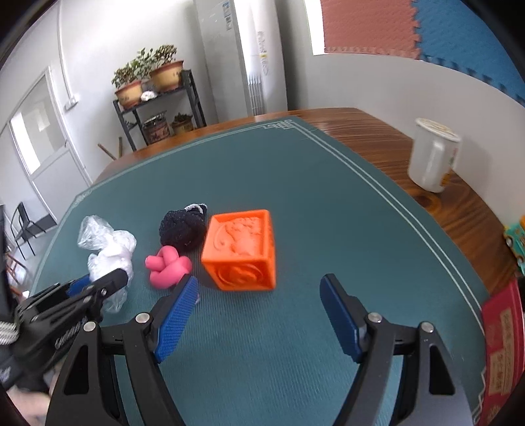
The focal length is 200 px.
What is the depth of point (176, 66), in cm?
94.9
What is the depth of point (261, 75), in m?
0.959
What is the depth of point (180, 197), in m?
0.305
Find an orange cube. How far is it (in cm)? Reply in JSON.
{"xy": [241, 251], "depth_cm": 14.6}
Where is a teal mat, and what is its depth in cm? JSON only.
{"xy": [295, 203], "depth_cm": 25.0}
